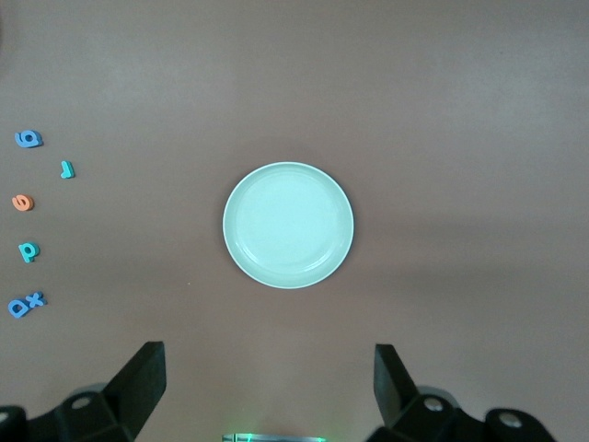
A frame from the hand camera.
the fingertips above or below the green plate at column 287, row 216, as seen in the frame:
Below.
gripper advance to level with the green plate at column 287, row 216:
15.6 inches.
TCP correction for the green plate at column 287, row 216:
0.0 inches right, then 0.9 inches up.
